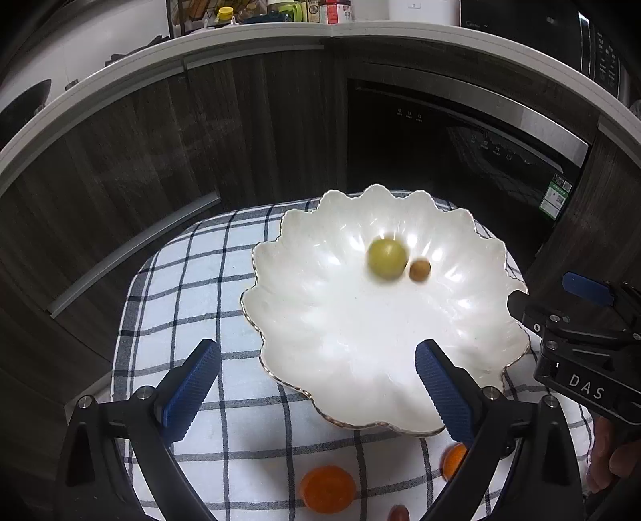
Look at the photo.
The estimated depth of the white scalloped plate at pixel (x=341, y=320) from the camera is 10.0 in.
The range from the camera to the small brown fruit at pixel (x=420, y=269) is 10.7 in.
As for pixel (x=315, y=139) and the blue-and-white checked cloth at pixel (x=192, y=280), the farther away is pixel (x=315, y=139).
From the viewpoint of this photo, the round green fruit at pixel (x=386, y=257) is 10.6 in away.
